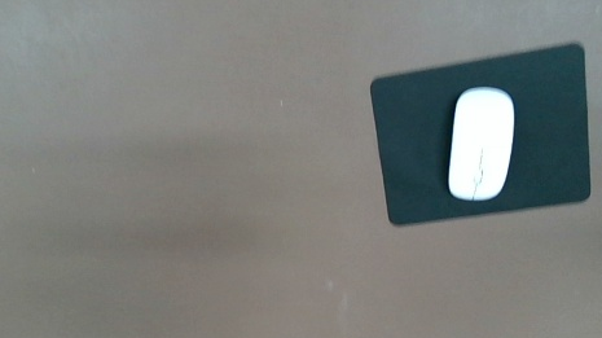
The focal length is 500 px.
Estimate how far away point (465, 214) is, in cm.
53.8
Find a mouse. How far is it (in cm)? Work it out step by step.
Location: (483, 114)
Endpoints: (476, 200), (487, 87)
Span in the image = sqrt((487 - 476)^2 + (200 - 87)^2) = 114 px
True span ≈ 11.3 cm
Distance = focal length * true span / span in the image = 500 * 11.3 / 114 = 49.6 cm
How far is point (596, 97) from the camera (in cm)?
49.1
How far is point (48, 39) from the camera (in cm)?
55.2
